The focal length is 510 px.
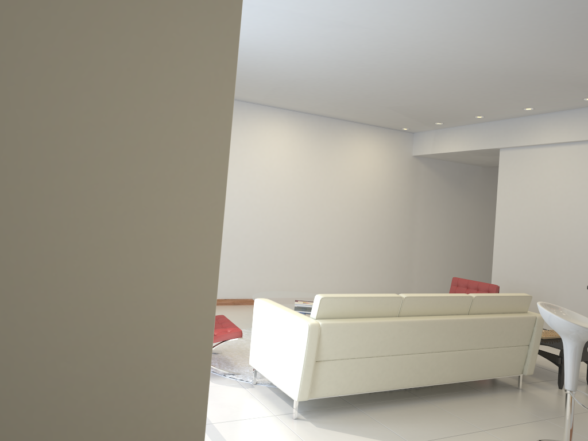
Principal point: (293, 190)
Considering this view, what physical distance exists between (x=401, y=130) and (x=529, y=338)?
534 centimetres

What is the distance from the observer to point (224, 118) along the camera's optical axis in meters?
1.70

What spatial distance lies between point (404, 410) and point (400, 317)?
75 centimetres

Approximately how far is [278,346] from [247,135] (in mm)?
4588

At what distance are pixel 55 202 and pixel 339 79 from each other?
517cm

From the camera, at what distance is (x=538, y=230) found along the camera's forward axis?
7213mm

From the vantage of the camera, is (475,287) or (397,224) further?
(397,224)

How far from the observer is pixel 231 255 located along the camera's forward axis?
7.90m

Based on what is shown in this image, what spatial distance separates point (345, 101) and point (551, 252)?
356cm

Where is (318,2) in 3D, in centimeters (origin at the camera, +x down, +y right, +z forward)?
(-150, 20, 405)

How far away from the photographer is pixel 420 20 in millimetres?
4241

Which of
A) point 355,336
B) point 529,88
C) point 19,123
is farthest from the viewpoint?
point 529,88

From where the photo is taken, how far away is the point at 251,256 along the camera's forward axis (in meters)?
8.06

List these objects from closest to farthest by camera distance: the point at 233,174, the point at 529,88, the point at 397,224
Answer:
the point at 529,88, the point at 233,174, the point at 397,224

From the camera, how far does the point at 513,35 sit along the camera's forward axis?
4.40 meters

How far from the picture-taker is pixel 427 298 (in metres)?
4.20

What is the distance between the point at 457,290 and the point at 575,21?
384 centimetres

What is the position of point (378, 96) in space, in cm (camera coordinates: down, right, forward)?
(-129, 115, 697)

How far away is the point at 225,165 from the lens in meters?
1.71

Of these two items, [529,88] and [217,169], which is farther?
[529,88]

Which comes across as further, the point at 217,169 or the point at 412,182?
the point at 412,182

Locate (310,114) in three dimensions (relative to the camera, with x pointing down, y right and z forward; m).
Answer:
(-1.28, 0.29, 8.56)

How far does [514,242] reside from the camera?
7.54 m
